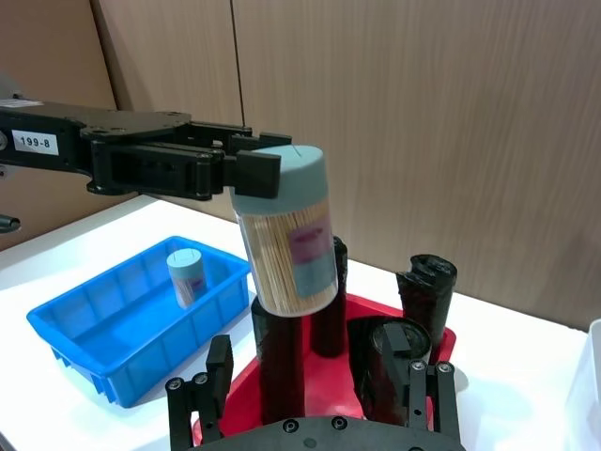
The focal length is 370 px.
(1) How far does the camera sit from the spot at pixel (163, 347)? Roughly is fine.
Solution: The depth is 44cm.
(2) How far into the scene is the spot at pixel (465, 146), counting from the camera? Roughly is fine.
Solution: 49cm from the camera.
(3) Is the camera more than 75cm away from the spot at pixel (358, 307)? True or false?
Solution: false
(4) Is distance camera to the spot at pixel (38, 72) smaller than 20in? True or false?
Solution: false
